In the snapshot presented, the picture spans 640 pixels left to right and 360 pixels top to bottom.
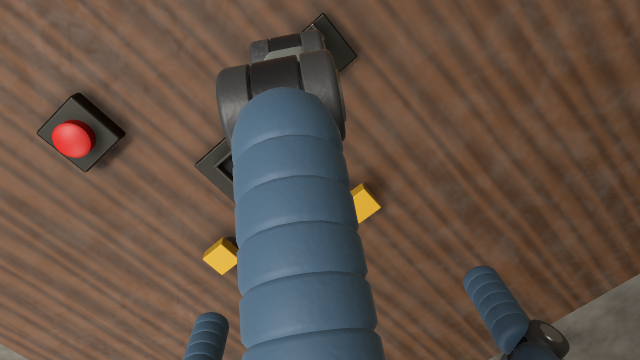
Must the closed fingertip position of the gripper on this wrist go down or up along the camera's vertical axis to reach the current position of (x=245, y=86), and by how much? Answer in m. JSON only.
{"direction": "up", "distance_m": 0.037}

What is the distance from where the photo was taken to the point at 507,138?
27.10 inches

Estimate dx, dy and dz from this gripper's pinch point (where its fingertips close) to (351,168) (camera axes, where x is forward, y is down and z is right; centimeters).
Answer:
(52.4, -4.3, 4.9)

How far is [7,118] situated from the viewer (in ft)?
2.081

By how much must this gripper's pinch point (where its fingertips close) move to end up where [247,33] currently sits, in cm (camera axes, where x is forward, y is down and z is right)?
(42.3, -23.6, -11.0)

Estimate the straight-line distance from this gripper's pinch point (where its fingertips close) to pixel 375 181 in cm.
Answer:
54.5

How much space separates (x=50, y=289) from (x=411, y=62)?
2.526 feet

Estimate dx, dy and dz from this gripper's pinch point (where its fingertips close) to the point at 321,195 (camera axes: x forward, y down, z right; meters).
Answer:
(-0.126, -0.022, -0.005)

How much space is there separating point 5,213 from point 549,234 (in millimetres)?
976

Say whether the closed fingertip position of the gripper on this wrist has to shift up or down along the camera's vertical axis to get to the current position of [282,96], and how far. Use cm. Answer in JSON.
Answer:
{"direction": "up", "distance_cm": 3.5}

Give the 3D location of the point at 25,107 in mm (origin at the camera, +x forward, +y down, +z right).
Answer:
(628, -111, -450)

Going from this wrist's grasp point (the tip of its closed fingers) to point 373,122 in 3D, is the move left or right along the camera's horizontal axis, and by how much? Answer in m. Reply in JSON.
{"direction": "right", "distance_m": 0.082}

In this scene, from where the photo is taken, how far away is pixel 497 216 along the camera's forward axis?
2.475 ft

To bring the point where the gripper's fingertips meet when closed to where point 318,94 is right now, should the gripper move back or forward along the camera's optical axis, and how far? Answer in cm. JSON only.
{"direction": "back", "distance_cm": 11.6}

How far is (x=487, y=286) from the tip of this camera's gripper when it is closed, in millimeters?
68

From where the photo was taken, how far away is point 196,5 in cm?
57.8

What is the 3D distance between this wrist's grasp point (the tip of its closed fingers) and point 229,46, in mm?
502

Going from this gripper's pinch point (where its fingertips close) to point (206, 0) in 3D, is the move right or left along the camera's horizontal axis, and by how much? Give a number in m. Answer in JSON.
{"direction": "left", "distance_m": 0.164}

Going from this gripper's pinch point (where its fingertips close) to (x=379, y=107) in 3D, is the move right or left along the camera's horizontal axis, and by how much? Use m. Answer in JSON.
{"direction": "right", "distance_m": 0.090}

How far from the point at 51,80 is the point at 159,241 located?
31.0 centimetres
